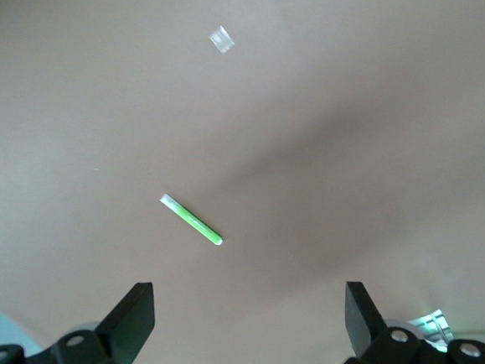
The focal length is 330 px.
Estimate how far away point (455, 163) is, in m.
0.539
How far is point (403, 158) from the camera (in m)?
0.537
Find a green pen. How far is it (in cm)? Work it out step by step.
Pixel: (193, 219)
Edges: (162, 196), (221, 243)
Apparent size = √((221 − 162)² + (243 − 196)²) = 75 px
Actual size ≈ 13.4 cm
Depth = focal length × actual size / apparent size = 330 × 13.4 / 75 = 59.0 cm
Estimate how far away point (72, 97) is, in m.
0.507
